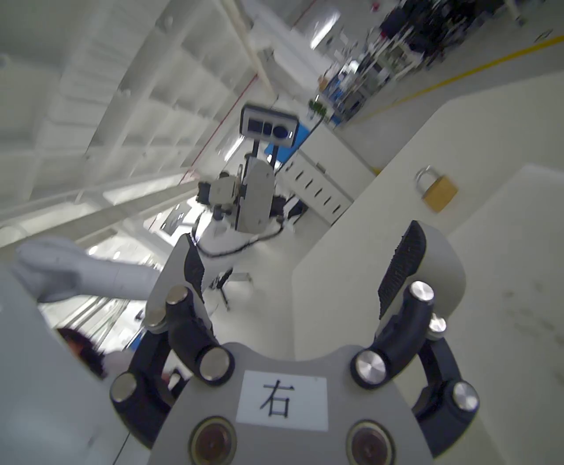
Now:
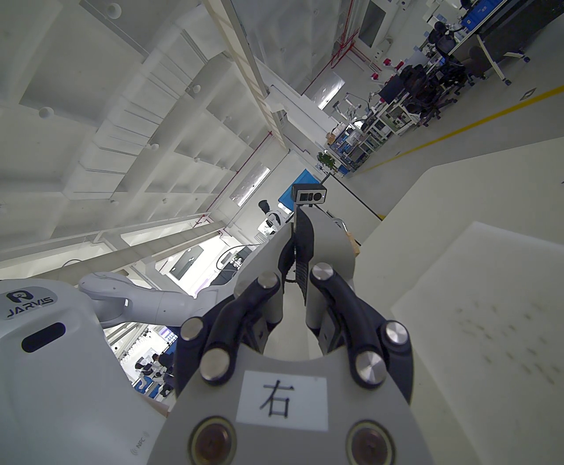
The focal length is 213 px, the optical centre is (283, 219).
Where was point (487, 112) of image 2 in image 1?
[495, 55]
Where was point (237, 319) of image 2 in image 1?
on the gripper
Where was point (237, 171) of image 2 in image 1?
[221, 121]
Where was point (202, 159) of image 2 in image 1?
[182, 106]
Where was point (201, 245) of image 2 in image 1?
[188, 201]
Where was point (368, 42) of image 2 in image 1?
out of view
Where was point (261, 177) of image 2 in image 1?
hidden
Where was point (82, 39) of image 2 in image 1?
out of view
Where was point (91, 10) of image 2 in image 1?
out of view
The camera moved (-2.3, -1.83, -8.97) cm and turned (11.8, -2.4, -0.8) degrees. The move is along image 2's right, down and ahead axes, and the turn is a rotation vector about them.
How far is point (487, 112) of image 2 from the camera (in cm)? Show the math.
Match in image 1: (495, 55)
Lens distortion: too large to triangulate
Depth ≈ 220.7 cm
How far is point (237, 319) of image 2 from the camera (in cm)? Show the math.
Match in image 1: it moves with the camera, so can't triangulate
Depth ≈ 7.4 cm
